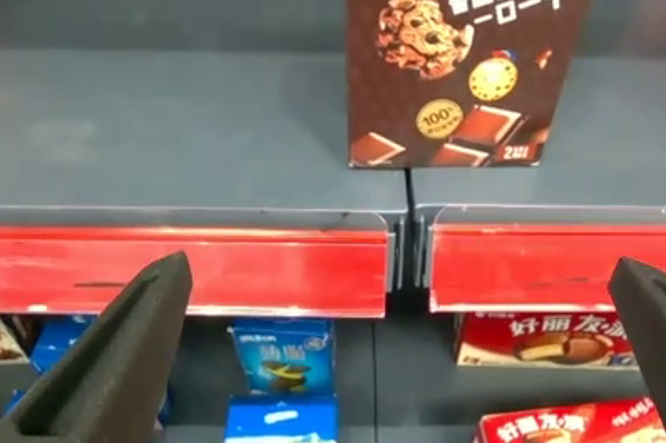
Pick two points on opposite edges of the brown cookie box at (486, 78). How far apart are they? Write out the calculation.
True size ≈ 8.8 cm
Endpoints: (347, 78), (564, 78)
Apparent size = 564 − 347 = 217 px
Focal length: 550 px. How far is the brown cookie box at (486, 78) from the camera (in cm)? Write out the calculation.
Distance from the camera = focal length × true size / apparent size = 550 × 8.8 / 217 = 22.3 cm
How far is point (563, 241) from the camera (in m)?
0.24
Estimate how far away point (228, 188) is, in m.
0.25
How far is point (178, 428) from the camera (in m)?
0.60
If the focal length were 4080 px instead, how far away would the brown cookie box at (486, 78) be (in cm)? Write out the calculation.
Distance from the camera = focal length × true size / apparent size = 4080 × 8.8 / 217 = 165.5 cm
